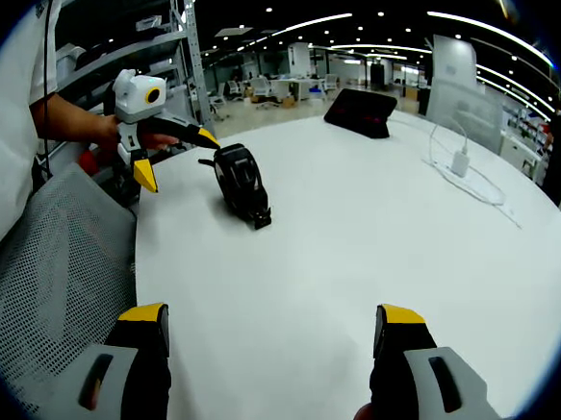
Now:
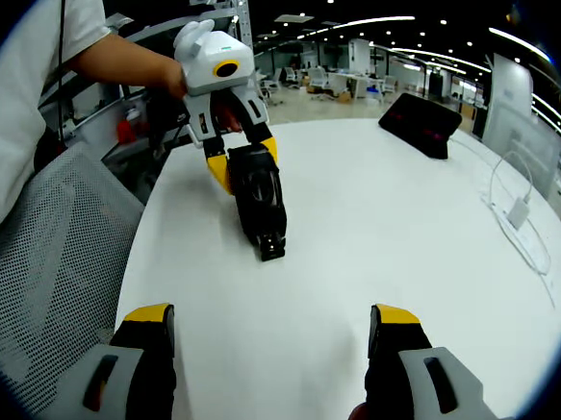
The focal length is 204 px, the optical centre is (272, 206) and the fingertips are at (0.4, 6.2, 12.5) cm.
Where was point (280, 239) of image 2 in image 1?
[265, 210]
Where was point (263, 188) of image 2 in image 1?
[248, 172]
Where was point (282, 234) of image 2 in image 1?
[266, 206]
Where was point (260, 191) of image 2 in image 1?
[247, 174]
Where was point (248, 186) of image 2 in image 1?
[237, 172]
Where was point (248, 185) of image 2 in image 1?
[237, 170]
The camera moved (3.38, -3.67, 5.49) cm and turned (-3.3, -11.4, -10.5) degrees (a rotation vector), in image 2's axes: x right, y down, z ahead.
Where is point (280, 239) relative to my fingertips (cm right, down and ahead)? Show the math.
In image 1: (265, 210)
Lens distortion: small
Without the rotation = (265, 210) rotated by (3.3, 11.4, 10.5) degrees = (306, 201)
Parallax in y = 201 − 239 = -38 px
Pixels from centre = 201 − 206 = -5 px
Depth = (focal length × move down − pixels from centre × move ahead) ÷ parallax = (204 × (-3.67) − (-5) × 5.49) ÷ (-38) = (-748.68 − (-27.45)) ÷ (-38) = -721.23 ÷ (-38) = 19.0 cm
Right of the camera = (x − centre x) × depth ÷ focal length = (280 − 272) × 19.0 ÷ 204 = 0.7 cm
Down from the camera = (y − centre y) × depth ÷ focal length = (239 − 206) × 19.0 ÷ 204 = 3.1 cm
From the fingertips = (right, down, depth) − fingertips = (0.7, 3.1, 19.0) − (0.4, 6.2, 12.5) = (0.3, -3.1, 6.5) cm
Is that point where the fingertips would close? no
